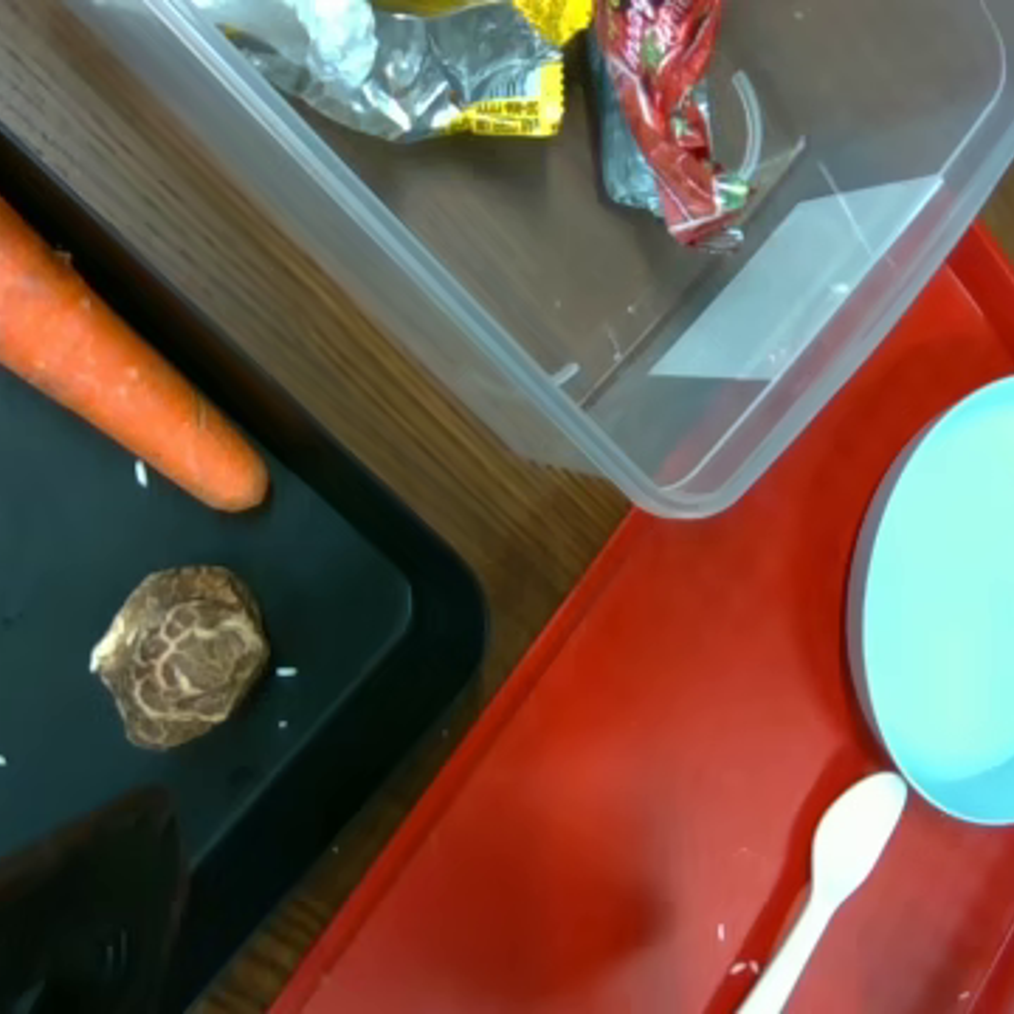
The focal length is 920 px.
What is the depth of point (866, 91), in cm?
29.3
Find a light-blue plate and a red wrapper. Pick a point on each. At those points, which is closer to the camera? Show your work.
Light-blue plate: pixel (1009, 576), depth: about 39.3 cm
Red wrapper: pixel (652, 60), depth: about 28.1 cm
Comparison: 28.1 < 39.3
Answer: red wrapper
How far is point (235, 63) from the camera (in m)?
0.156
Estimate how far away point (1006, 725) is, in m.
0.398
